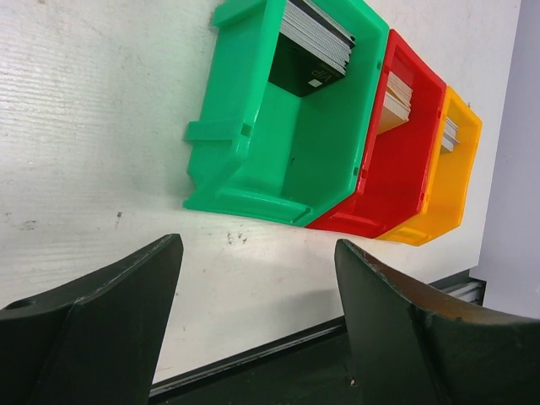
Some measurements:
Question: Would a 9.2 in advance along the gripper axis leave the fingertips short of the level of the red box @ column 389, row 196? Write 1 for yes and 0 for no.
Answer: 0

Question: Someone wants to drag the green box @ column 276, row 155 to the red box @ column 389, row 196. Do they drag it right or left in the picture?
Answer: right

